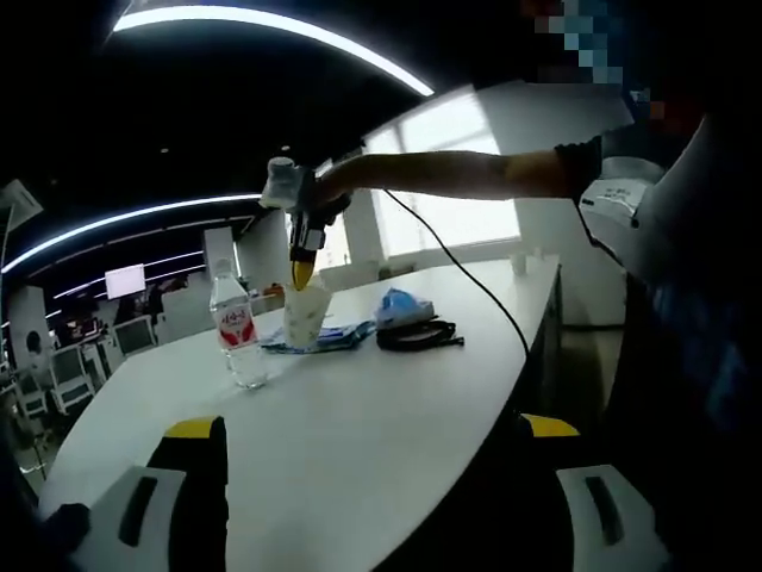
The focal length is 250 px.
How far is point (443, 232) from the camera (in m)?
2.671
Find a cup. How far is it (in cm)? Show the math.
Pixel: (305, 309)
Edges: (283, 315), (324, 317)
Size in the image = sqrt((324 - 283)**2 + (317 - 315)**2) = 41 px
Real size ~ 6.2 cm
Distance = focal length * real size / size in the image = 250 * 6.2 / 41 = 37.8 cm
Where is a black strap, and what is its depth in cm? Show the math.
Pixel: (424, 336)
Edges: (378, 342), (454, 331)
Size in the image = sqrt((454 - 378)**2 + (342 - 331)**2) = 77 px
Real size ~ 11.7 cm
Distance = focal length * real size / size in the image = 250 * 11.7 / 77 = 38.0 cm
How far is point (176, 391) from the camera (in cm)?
30.6
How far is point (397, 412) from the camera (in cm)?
20.7
